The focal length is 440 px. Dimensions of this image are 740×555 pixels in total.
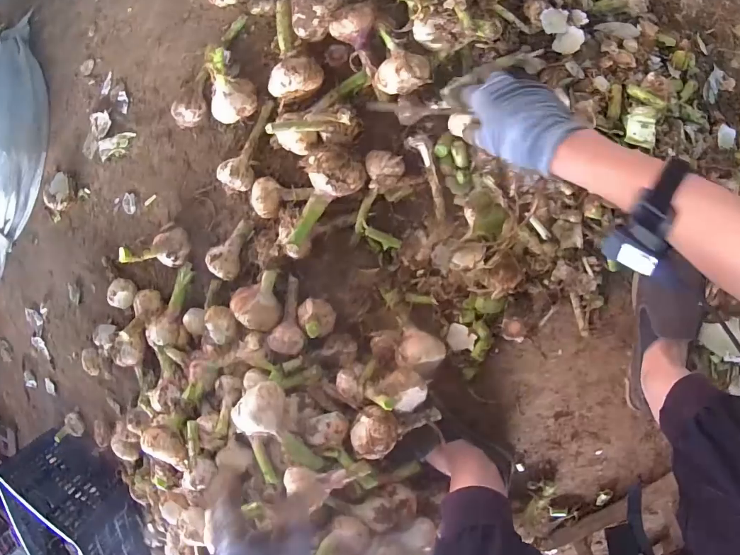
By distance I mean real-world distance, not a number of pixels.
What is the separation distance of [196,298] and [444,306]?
0.361 m

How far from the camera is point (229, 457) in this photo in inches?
19.66

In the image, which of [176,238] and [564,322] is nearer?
[564,322]

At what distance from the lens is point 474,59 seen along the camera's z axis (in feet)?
1.510

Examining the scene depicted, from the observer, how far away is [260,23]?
0.516m

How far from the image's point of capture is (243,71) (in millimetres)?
538

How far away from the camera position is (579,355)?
1.678ft

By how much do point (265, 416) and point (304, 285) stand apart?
0.611ft

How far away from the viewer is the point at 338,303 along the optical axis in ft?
1.836

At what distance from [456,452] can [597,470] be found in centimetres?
24.4

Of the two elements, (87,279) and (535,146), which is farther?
(87,279)

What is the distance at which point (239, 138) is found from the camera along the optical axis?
0.553 metres

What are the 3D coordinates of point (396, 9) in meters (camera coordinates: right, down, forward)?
(0.019, -0.324, 0.458)

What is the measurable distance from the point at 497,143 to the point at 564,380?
1.074 ft

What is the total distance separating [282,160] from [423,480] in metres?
0.468

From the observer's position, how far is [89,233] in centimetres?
66.5

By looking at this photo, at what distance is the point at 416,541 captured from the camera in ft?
1.560

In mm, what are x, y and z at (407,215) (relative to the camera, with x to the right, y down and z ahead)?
(44, -75, 522)

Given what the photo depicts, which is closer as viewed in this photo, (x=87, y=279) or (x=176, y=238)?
(x=176, y=238)

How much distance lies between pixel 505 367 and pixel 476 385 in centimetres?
4.4

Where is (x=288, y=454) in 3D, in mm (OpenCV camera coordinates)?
(-104, 208, 486)

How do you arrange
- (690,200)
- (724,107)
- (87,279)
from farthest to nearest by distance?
(87,279) > (724,107) > (690,200)

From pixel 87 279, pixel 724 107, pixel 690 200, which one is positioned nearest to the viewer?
pixel 690 200
